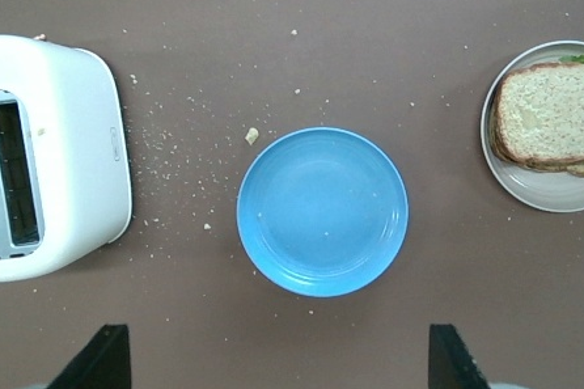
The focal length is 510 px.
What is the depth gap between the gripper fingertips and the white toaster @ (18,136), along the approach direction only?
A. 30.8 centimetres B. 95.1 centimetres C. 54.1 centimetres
A
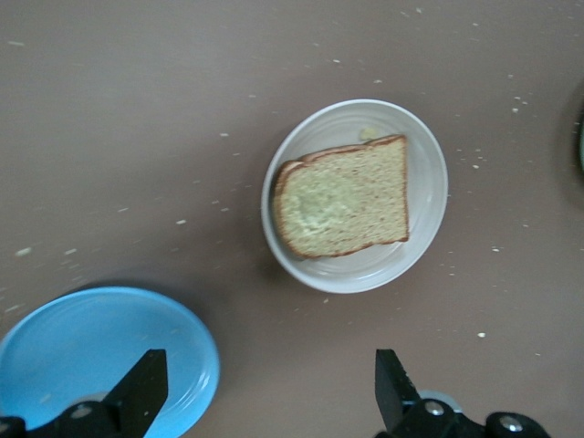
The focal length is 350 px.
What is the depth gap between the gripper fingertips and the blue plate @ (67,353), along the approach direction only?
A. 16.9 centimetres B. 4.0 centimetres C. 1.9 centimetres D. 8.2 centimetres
A
